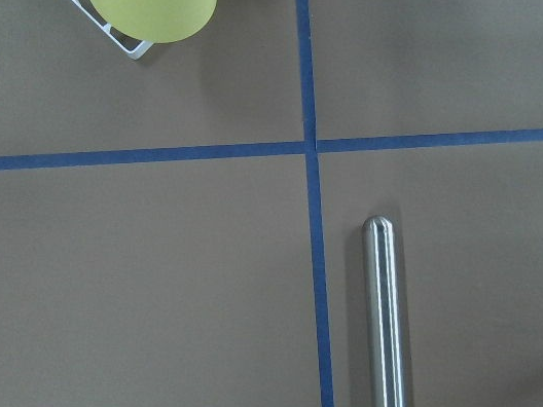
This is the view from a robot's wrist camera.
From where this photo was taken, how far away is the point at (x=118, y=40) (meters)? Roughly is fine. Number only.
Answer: 0.36
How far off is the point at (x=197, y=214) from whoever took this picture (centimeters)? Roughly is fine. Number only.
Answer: 36
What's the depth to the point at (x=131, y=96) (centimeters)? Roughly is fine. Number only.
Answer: 36
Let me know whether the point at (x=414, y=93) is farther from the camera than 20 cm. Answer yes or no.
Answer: yes
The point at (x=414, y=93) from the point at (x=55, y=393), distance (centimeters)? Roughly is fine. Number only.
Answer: 36
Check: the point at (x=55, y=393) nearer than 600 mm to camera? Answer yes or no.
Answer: yes
